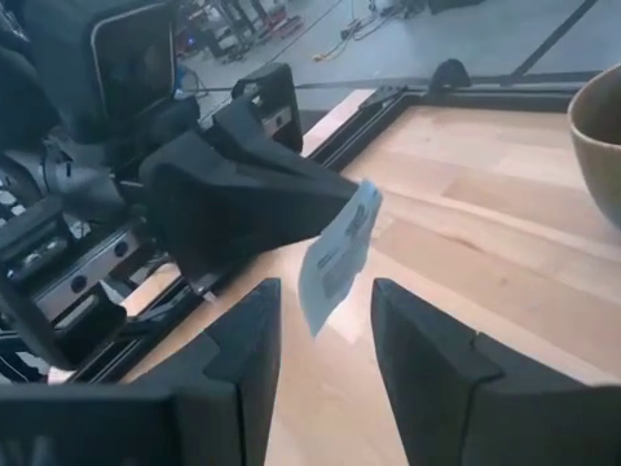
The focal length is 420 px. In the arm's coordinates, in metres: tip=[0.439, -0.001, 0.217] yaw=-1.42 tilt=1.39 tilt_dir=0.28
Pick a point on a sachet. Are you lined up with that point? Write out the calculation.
Sachet: at (339, 259)
Spot straight below the gripper: below the image
Offset right in the image ≈ -0.003 m
Offset up in the image ≈ 0.037 m
Image right, in the arm's axes = (cos(yaw), sin(yaw)) = (cos(-1.42), sin(-1.42)) = (0.150, -0.989)
Image up, in the arm's axes = (-sin(yaw), cos(yaw)) = (0.989, 0.150)
Move = offset right × image right + offset up × image up = -0.003 × (0.150, -0.989) + 0.037 × (0.989, 0.150) = (0.036, 0.009) m
New position = tip + move = (0.439, -0.001) + (0.036, 0.009) = (0.475, 0.008) m
Length of the move = √(0.036² + 0.009²) = 0.037 m
Lined up (within 0.02 m)? 0.037 ≥ 0.02, so no
